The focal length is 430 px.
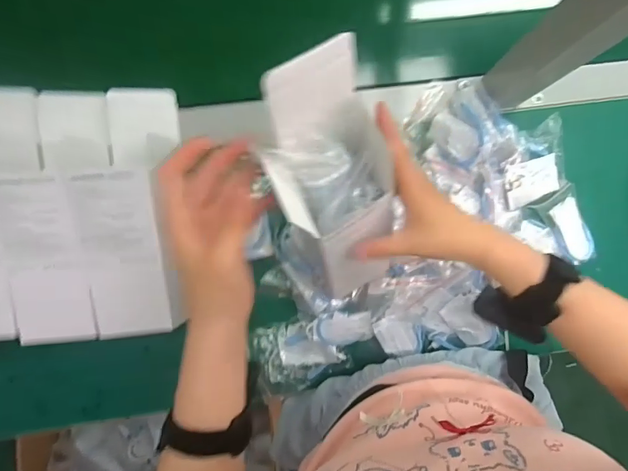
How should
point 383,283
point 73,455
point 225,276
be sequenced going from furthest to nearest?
1. point 73,455
2. point 383,283
3. point 225,276

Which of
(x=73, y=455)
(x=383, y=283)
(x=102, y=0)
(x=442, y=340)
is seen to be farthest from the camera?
(x=73, y=455)

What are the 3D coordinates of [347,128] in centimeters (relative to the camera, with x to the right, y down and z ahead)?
(2.8, -8.0, 33.5)

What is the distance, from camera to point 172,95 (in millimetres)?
508

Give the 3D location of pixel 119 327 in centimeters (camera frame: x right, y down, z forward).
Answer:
(-19.1, 9.6, 46.4)

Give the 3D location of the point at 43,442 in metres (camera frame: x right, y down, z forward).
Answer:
(-0.619, 0.492, 1.075)

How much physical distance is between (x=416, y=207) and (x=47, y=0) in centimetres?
75.6

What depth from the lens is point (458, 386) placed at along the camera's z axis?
1.098 feet

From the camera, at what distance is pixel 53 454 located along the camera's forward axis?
3.649 feet

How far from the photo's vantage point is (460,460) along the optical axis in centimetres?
21.0

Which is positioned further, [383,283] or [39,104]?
[39,104]

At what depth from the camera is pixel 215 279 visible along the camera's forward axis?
0.297 metres

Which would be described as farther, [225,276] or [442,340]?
[442,340]

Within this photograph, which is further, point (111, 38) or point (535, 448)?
point (111, 38)

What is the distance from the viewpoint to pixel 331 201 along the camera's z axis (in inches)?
13.48

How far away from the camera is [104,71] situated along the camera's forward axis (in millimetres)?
852

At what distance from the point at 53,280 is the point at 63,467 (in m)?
0.913

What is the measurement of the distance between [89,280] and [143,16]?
0.606 meters

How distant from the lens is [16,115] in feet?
1.636

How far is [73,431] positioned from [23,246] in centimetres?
89.9

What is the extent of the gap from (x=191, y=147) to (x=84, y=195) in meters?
0.203

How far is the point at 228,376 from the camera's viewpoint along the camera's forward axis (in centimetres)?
32.7

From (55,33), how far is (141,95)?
42.6 centimetres
